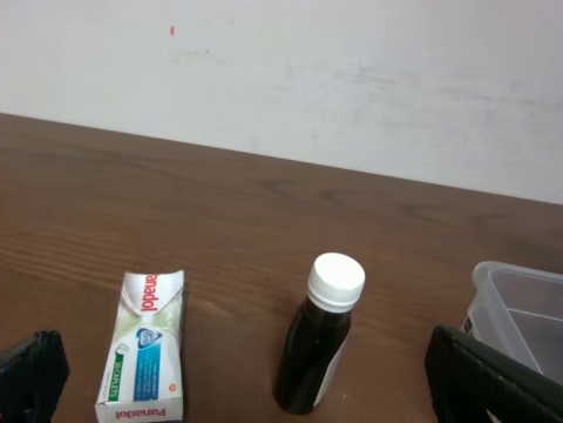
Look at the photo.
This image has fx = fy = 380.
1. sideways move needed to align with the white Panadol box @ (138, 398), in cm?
left by 6 centimeters
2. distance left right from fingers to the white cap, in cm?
right by 6 centimeters
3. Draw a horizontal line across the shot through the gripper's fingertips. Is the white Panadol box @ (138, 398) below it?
yes
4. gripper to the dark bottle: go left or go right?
right
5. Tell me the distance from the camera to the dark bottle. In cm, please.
22 centimeters
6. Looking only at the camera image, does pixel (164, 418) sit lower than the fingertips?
yes
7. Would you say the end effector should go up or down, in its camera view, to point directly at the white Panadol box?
down
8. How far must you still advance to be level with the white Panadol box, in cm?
8 centimeters
